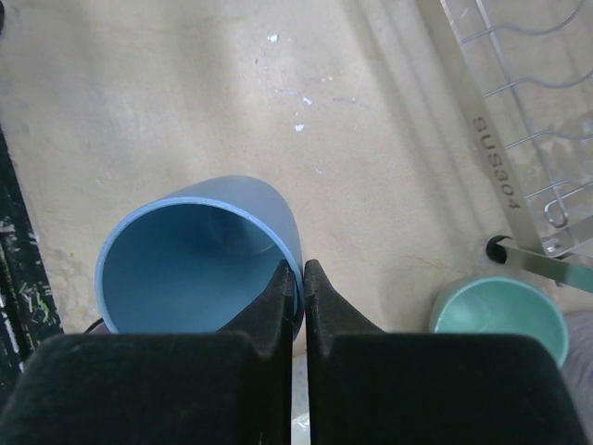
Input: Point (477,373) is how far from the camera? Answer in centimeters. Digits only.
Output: 3.2
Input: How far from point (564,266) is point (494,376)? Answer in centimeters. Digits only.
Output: 23.9
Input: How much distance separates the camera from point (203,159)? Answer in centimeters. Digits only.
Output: 29.1
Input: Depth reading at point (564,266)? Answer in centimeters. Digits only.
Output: 22.2
